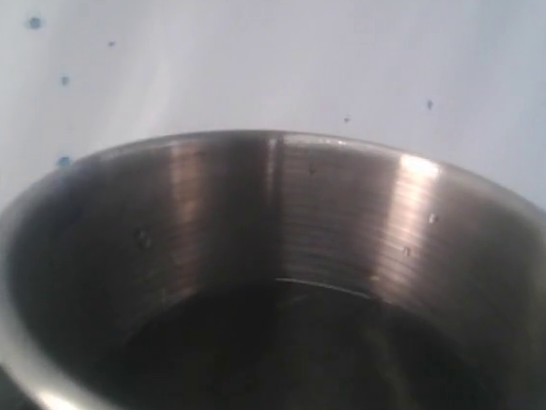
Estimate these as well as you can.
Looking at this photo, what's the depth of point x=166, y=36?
36.5 centimeters.
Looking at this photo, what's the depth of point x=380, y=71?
44.7 centimeters.
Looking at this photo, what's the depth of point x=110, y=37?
35.1 centimeters.
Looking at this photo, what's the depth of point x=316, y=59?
41.9 centimeters.
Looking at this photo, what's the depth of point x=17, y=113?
34.7 centimeters.
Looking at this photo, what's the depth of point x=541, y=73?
52.5 centimeters.
